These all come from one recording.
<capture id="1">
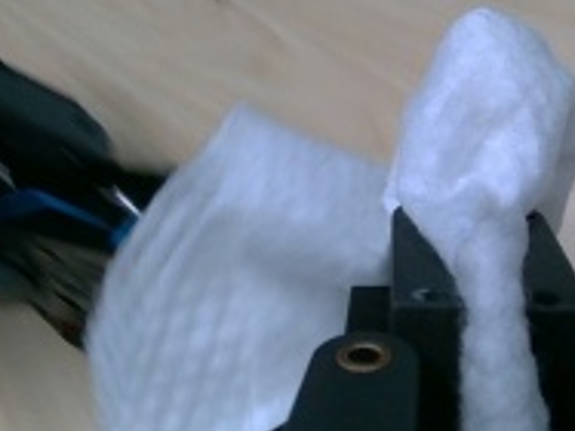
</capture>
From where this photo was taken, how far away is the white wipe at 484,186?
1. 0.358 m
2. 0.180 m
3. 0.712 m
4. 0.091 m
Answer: 4. 0.091 m
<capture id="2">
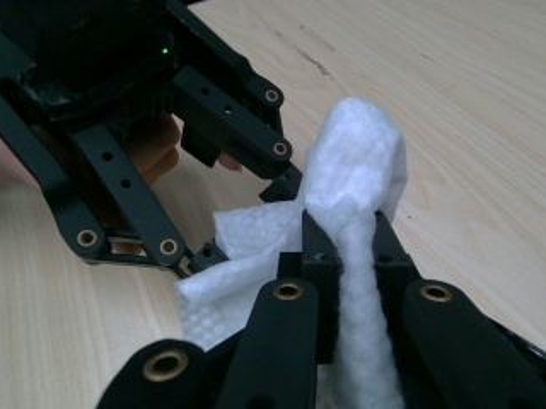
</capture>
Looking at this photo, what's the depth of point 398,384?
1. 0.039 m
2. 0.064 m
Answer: 2. 0.064 m
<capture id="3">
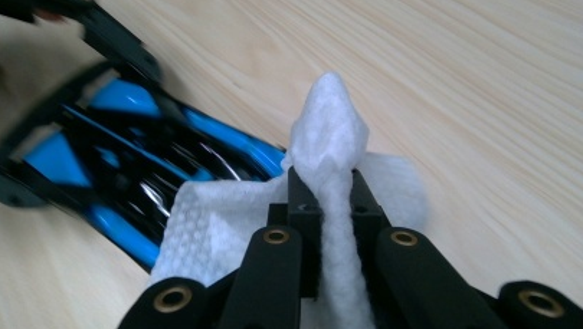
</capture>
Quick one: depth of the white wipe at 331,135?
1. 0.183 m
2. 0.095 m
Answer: 2. 0.095 m
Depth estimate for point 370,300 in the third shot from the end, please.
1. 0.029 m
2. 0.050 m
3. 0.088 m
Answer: 3. 0.088 m
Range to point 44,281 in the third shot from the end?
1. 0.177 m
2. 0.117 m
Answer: 1. 0.177 m
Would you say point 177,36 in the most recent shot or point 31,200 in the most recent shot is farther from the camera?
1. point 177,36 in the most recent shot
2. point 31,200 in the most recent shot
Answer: 1. point 177,36 in the most recent shot
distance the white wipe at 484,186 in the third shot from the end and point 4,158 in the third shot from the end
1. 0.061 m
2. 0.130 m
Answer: 2. 0.130 m
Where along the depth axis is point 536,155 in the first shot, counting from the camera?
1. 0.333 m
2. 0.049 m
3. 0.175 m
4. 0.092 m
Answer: 4. 0.092 m
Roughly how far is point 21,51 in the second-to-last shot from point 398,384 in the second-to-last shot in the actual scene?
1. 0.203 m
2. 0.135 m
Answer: 2. 0.135 m
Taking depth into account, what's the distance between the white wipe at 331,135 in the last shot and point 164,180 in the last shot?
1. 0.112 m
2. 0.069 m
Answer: 2. 0.069 m
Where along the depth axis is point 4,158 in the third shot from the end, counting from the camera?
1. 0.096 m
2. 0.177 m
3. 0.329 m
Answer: 2. 0.177 m
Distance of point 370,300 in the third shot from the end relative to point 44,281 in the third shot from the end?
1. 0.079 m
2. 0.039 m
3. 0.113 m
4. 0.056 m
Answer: 3. 0.113 m
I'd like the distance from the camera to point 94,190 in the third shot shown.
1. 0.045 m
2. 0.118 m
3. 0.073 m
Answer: 2. 0.118 m
